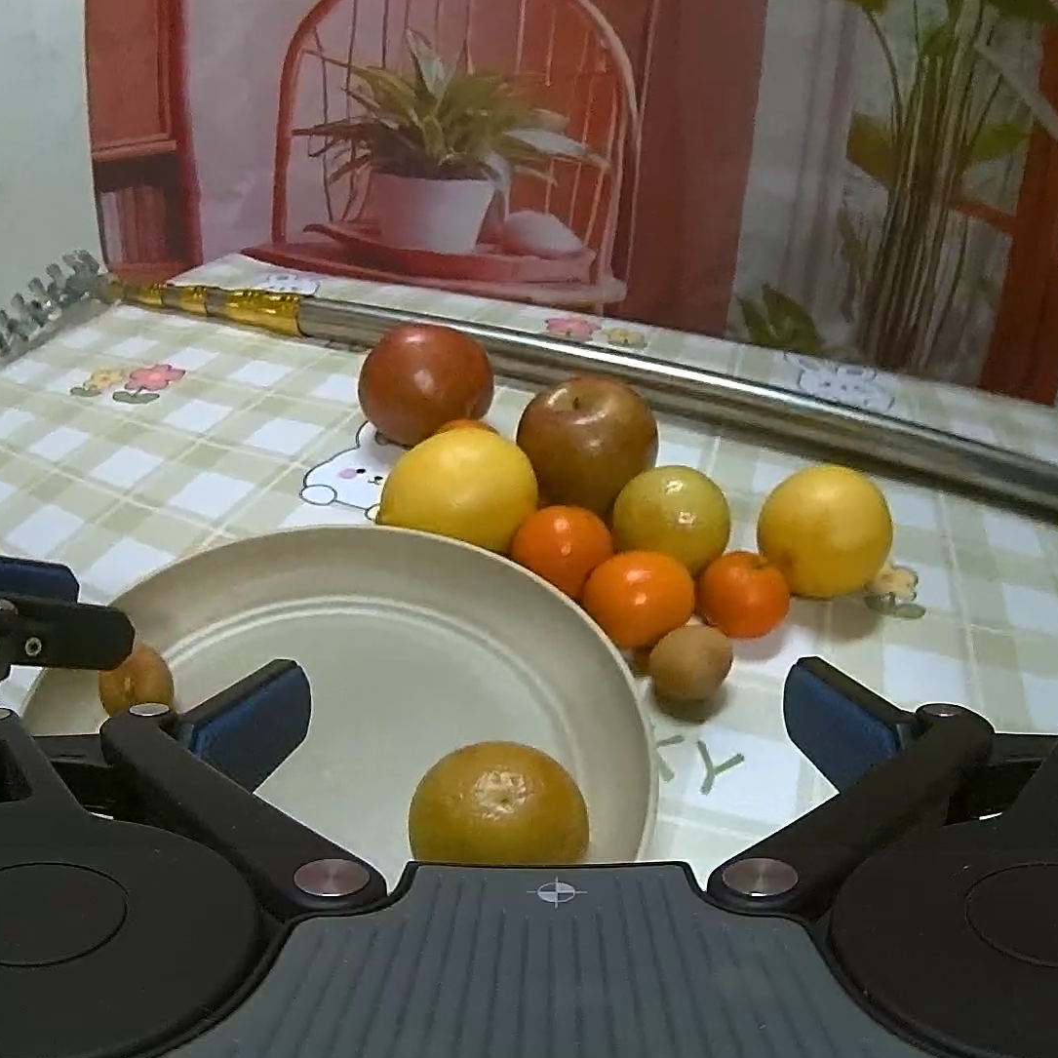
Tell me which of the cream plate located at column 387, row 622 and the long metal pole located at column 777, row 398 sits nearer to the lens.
cream plate
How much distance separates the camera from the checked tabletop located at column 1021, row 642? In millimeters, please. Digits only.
281
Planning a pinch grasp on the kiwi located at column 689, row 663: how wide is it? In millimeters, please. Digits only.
30
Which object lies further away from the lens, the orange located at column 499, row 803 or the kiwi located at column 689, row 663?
kiwi
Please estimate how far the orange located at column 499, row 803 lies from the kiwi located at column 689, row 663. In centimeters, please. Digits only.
10.9
